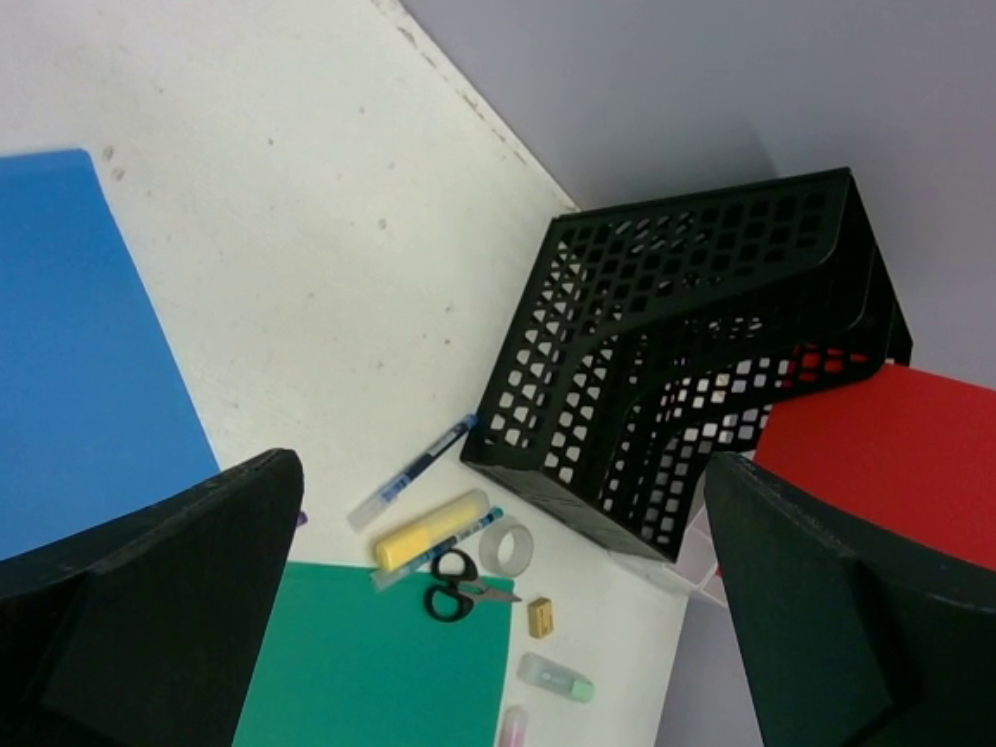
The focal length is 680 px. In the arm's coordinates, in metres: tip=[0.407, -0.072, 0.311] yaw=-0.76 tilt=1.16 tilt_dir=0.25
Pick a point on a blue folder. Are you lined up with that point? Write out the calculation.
Blue folder: at (87, 433)
Going straight down, the gripper lands at: (63, 427)
Gap right in the image ≈ 0.011 m
Gap up in the image ≈ -0.002 m
Image right, in the arm's axes = (cos(yaw), sin(yaw)) = (cos(-0.76), sin(-0.76)) = (0.725, -0.689)
Image up, in the arm's axes = (-sin(yaw), cos(yaw)) = (0.689, 0.725)
Move = gap right × image right + gap up × image up = 0.011 × (0.725, -0.689) + (-0.002) × (0.689, 0.725) = (0.007, -0.009) m
Goal = tip + move = (0.407, -0.072) + (0.007, -0.009) = (0.414, -0.081) m
Distance to move = √(0.007² + (-0.009)²) = 0.011 m
Lined up (within 0.02 m)? 0.011 < 0.02, so yes
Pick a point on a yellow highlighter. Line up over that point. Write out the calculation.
Yellow highlighter: at (426, 531)
Going straight down, the gripper lands at: (63, 427)
Gap right in the image ≈ 0.242 m
Gap up in the image ≈ -0.090 m
Image right, in the arm's axes = (cos(yaw), sin(yaw)) = (cos(-0.76), sin(-0.76)) = (0.725, -0.689)
Image up, in the arm's axes = (-sin(yaw), cos(yaw)) = (0.689, 0.725)
Move = gap right × image right + gap up × image up = 0.242 × (0.725, -0.689) + (-0.090) × (0.689, 0.725) = (0.113, -0.232) m
Goal = tip + move = (0.407, -0.072) + (0.113, -0.232) = (0.520, -0.304) m
Distance to move = √(0.113² + (-0.232)²) = 0.258 m
Lined up already (within 0.02 m)? 0.258 ≥ 0.02, so no
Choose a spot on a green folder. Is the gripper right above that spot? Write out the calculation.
Green folder: at (372, 699)
Going straight down, the gripper lands at: (63, 427)
Gap right in the image ≈ 0.198 m
Gap up in the image ≈ -0.211 m
Image right, in the arm's axes = (cos(yaw), sin(yaw)) = (cos(-0.76), sin(-0.76)) = (0.725, -0.689)
Image up, in the arm's axes = (-sin(yaw), cos(yaw)) = (0.689, 0.725)
Move = gap right × image right + gap up × image up = 0.198 × (0.725, -0.689) + (-0.211) × (0.689, 0.725) = (-0.002, -0.289) m
Goal = tip + move = (0.407, -0.072) + (-0.002, -0.289) = (0.405, -0.361) m
Distance to move = √((-0.002)² + (-0.289)²) = 0.289 m
Lined up (within 0.02 m)? 0.289 ≥ 0.02, so no
